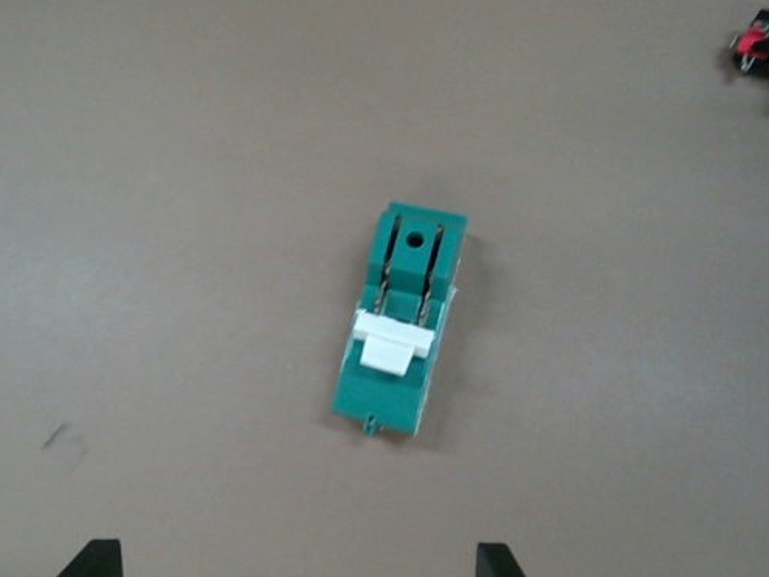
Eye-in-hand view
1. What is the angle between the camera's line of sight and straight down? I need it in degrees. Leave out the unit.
19
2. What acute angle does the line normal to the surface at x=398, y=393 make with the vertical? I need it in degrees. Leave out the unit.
2
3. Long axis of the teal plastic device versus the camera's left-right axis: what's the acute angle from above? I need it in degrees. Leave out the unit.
75
